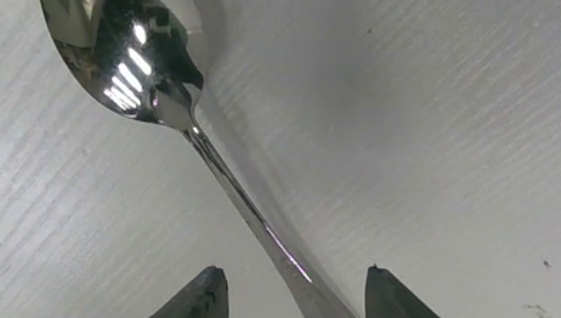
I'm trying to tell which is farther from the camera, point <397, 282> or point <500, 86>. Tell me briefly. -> When point <397, 282> and point <500, 86> are compared by camera distance, the farther is point <500, 86>.
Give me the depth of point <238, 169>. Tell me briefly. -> Point <238, 169> has a depth from the camera of 0.184 m.
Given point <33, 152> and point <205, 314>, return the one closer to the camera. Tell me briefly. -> Measured from the camera, the closer of point <33, 152> and point <205, 314> is point <205, 314>.
